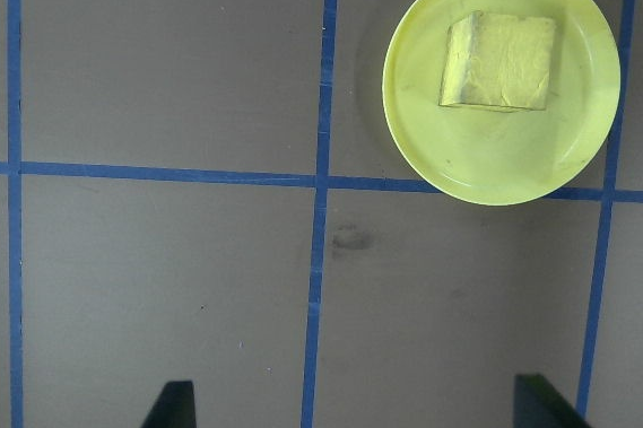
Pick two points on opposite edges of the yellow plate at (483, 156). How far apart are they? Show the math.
Physical span ≈ 18.4 cm
Opposite edges: (383, 83), (619, 83)
Span in the image = 619 − 383 = 236 px
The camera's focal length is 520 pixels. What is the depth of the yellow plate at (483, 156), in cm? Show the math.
Distance from the camera = focal length × physical span / span in the image = 520 × 18.4 / 236 = 40.5 cm
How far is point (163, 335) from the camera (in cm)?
43.4
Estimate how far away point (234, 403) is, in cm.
44.3
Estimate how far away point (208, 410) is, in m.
0.443
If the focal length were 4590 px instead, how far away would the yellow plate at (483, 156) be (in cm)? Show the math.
Distance from the camera = focal length × physical span / span in the image = 4590 × 18.4 / 236 = 357.9 cm
